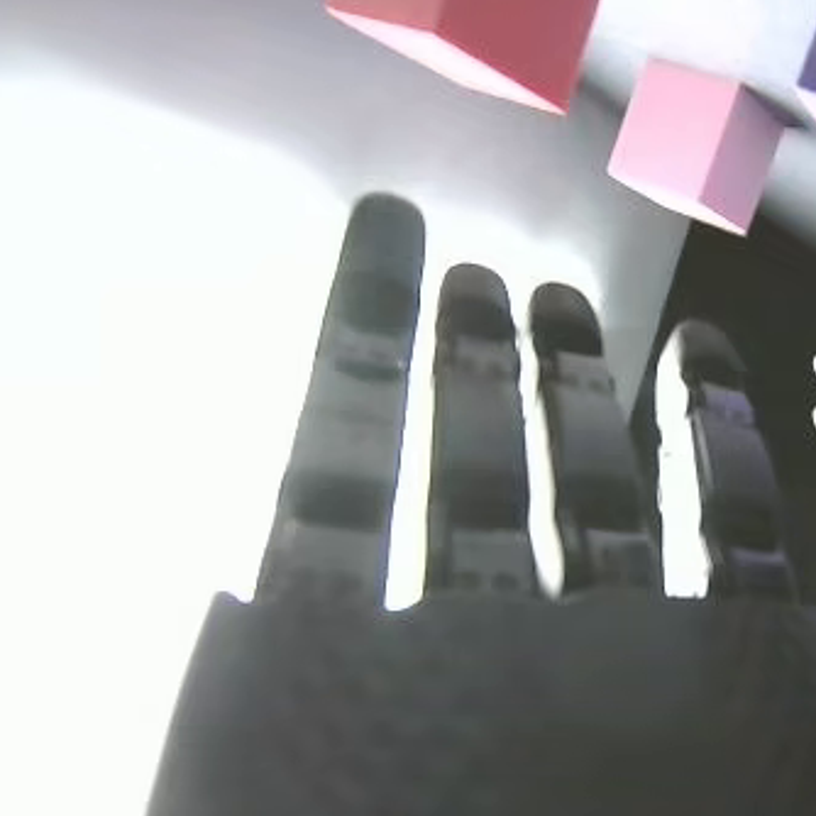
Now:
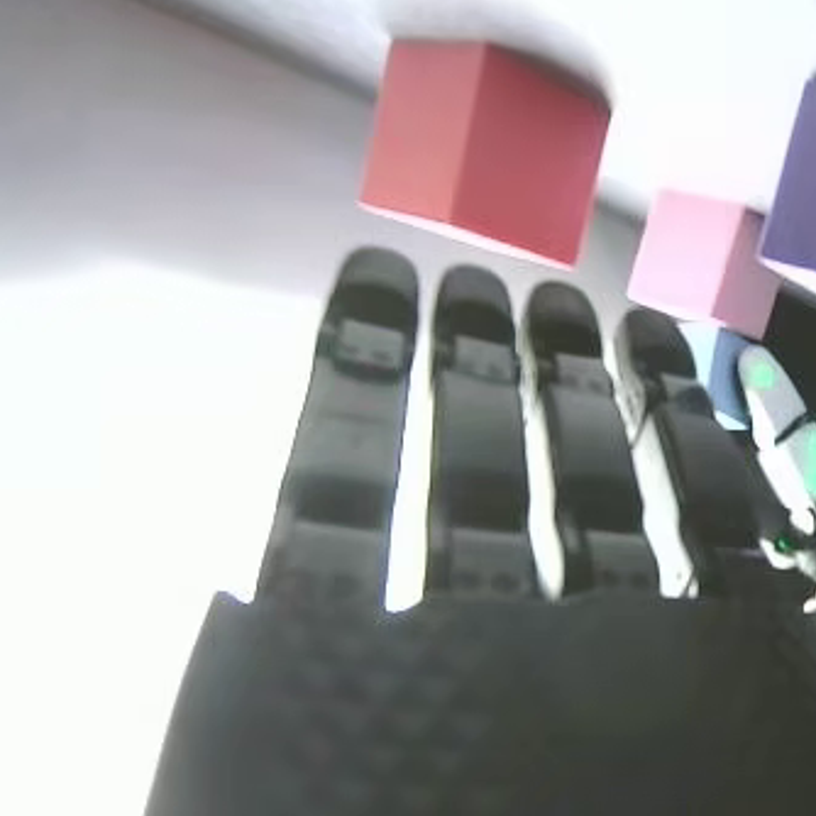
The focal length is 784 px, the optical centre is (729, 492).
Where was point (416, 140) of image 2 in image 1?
out of view
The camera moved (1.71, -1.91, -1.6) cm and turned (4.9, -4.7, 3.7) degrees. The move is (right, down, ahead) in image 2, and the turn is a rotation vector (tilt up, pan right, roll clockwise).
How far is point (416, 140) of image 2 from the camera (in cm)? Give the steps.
Match in image 1: out of view, so can't triangulate
Depth by eye ~ 25.7 cm
